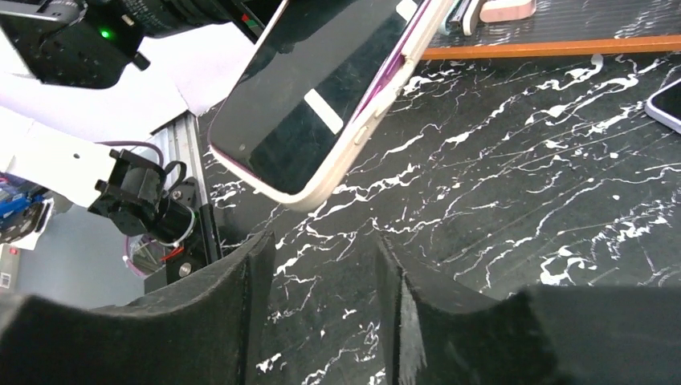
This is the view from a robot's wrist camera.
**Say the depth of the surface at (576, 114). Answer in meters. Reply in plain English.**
Somewhere near 0.382 m.

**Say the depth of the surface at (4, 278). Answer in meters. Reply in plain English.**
Somewhere near 0.625 m.

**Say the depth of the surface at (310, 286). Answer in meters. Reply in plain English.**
Somewhere near 0.400 m.

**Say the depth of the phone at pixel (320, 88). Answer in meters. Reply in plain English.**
Somewhere near 0.134 m.

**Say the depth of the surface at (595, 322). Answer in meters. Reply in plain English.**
Somewhere near 0.032 m.

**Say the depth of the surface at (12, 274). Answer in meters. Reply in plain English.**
Somewhere near 0.639 m.

